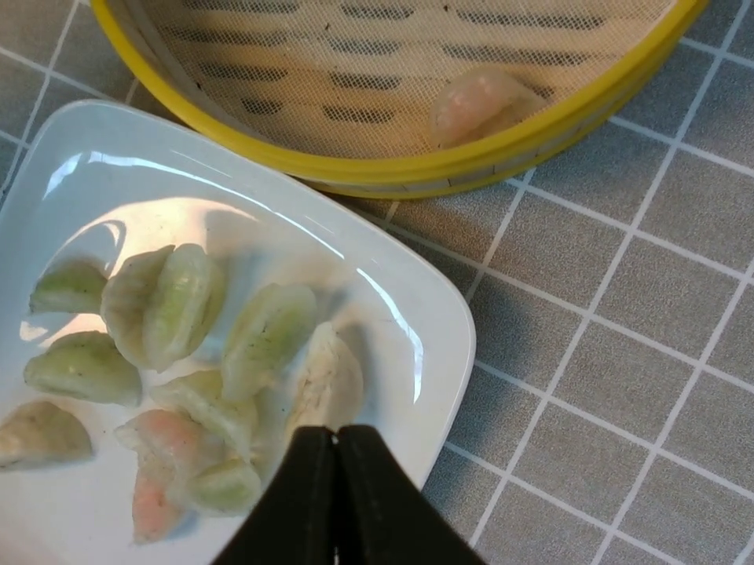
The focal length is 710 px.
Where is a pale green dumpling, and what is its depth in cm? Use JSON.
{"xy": [276, 320], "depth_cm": 31.5}
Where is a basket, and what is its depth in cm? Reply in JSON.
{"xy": [304, 79], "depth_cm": 31.7}
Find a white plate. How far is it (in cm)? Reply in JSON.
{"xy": [129, 187], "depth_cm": 36.1}
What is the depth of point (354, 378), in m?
0.318
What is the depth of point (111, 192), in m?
0.363
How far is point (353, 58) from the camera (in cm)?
31.1
